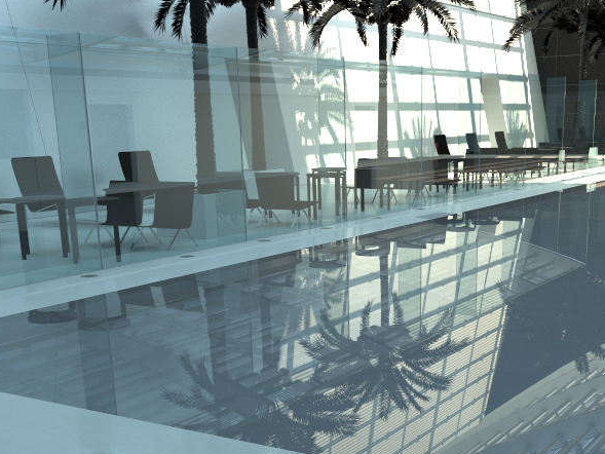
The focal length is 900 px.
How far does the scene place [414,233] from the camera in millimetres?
14034

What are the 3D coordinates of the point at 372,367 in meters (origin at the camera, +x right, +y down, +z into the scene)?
(0.50, 0.99, 6.32)

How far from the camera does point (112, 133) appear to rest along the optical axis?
11.0m

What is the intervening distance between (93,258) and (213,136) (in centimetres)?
269

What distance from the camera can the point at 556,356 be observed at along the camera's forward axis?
644cm

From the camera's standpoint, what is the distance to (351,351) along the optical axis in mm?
6779

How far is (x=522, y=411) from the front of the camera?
521cm

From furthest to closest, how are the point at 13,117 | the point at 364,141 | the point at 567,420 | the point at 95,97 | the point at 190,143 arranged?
the point at 364,141
the point at 190,143
the point at 95,97
the point at 13,117
the point at 567,420

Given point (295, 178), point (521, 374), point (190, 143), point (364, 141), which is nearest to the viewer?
point (521, 374)

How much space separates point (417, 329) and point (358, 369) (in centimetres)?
134

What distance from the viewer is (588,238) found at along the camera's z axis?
12.9 meters

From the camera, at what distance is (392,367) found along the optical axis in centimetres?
630

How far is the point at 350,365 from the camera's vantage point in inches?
252

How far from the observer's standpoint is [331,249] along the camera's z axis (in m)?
12.5

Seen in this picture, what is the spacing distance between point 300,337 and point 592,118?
21.8m

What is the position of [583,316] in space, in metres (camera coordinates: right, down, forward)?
(2.47, 0.77, 7.76)

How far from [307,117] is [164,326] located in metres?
7.17

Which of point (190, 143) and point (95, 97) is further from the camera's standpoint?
point (190, 143)

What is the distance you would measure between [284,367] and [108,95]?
18.5 feet

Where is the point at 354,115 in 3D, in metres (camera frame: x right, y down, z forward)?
(0.89, -1.83, 15.67)

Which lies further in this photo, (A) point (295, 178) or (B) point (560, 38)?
(B) point (560, 38)

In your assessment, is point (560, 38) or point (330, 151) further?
point (560, 38)

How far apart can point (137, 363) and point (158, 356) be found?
0.70 feet
